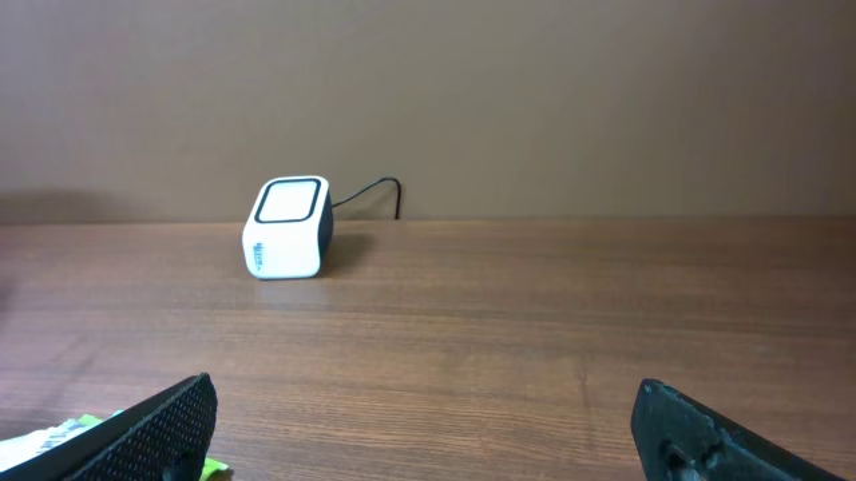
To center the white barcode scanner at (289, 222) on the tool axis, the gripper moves 15.6 centimeters left and 11.7 centimeters down.
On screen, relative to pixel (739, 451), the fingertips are higher.
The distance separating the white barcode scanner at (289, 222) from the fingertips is 43.2 centimeters.
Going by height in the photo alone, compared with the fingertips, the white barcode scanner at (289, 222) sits higher.
